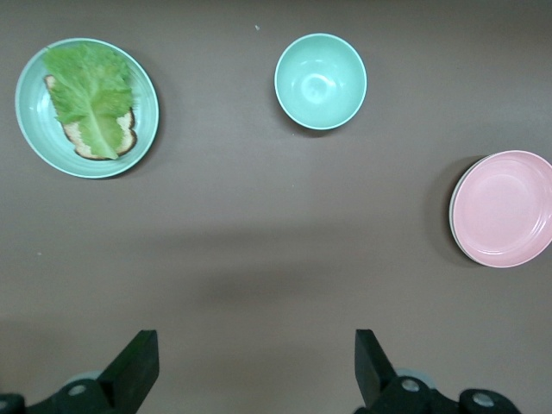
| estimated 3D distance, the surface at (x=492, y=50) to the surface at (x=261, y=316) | 58.5 centimeters |
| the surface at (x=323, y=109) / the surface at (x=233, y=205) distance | 20.8 centimeters |
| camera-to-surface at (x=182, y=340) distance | 56.3 centimeters |
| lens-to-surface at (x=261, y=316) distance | 56.9 centimeters |
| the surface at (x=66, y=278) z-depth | 53.8 centimeters |
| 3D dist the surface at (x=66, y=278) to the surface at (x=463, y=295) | 67.8 centimeters |
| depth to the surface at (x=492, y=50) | 54.6 centimeters |
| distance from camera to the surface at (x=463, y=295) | 59.4 centimeters |
